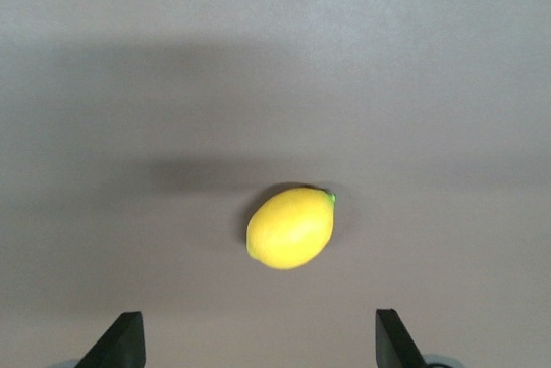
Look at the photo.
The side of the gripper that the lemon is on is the right.
